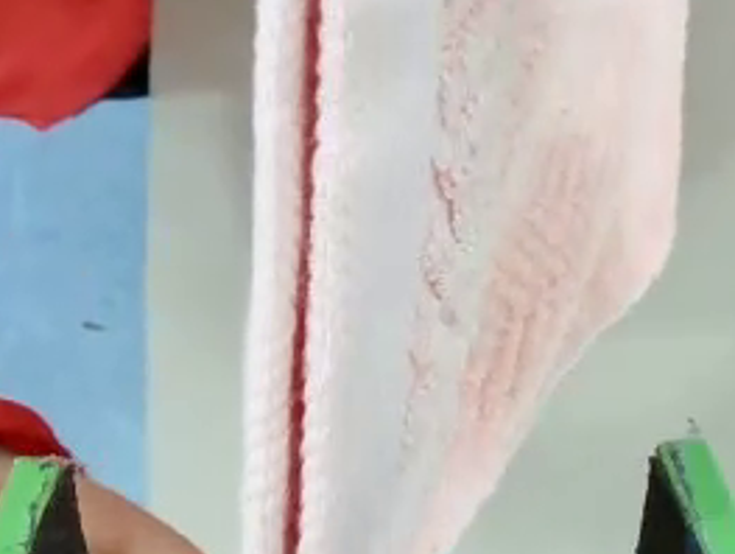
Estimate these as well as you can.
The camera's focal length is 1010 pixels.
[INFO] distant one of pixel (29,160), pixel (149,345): pixel (29,160)
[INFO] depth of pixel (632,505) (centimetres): 56.9
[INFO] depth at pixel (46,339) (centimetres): 188.9
